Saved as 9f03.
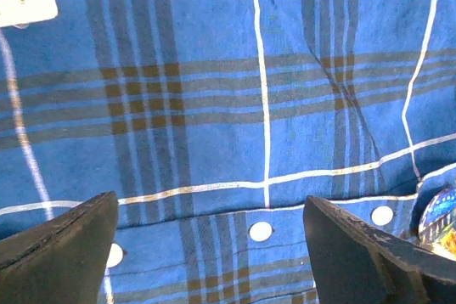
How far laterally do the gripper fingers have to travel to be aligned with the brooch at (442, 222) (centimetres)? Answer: 15.9cm to the right.
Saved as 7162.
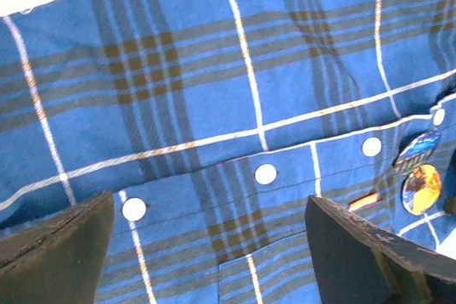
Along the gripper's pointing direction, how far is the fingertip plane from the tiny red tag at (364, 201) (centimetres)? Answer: 6.2cm.
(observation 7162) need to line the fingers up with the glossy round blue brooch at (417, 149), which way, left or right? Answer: Right.
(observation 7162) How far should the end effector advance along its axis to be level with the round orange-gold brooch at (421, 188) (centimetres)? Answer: 9.6cm.
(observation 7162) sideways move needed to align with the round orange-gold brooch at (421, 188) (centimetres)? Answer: 17.7cm to the right.
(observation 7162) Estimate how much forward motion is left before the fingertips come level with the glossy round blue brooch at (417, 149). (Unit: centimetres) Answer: 10.3cm.
